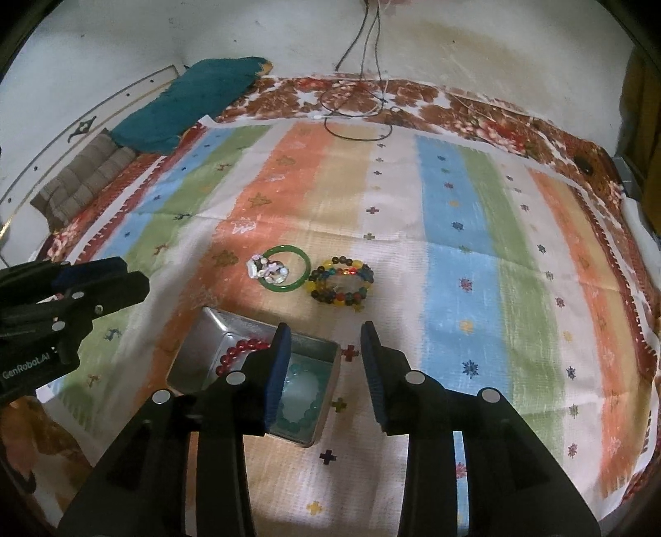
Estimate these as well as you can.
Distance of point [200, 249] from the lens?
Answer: Roughly 0.351 m from the viewpoint.
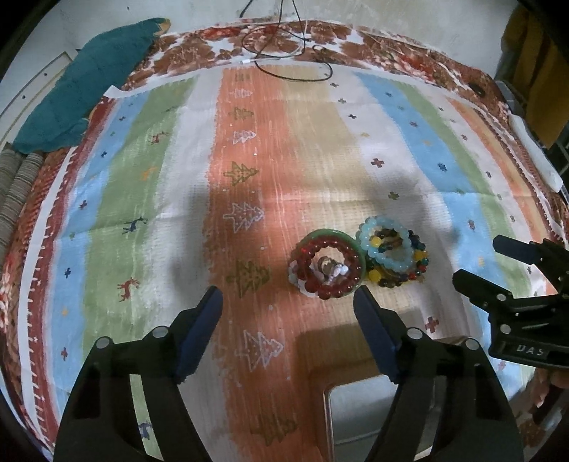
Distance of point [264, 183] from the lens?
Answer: Roughly 0.254 m from the viewpoint.
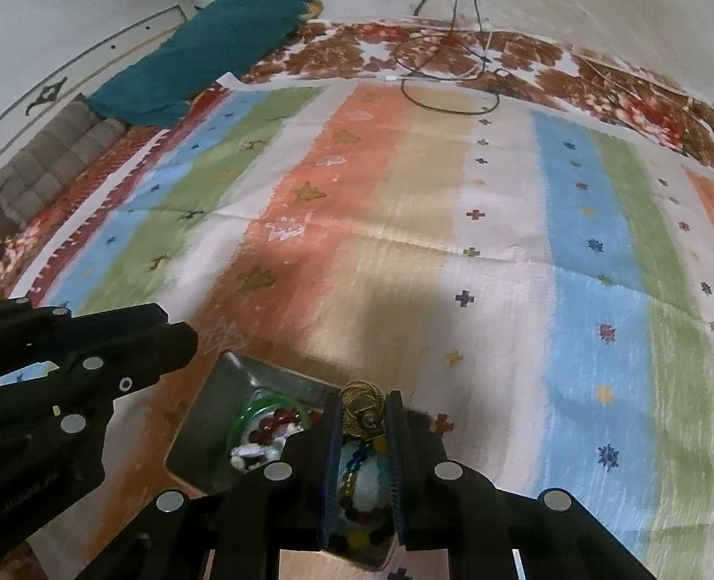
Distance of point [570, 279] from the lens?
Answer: Roughly 0.297 m from the viewpoint.
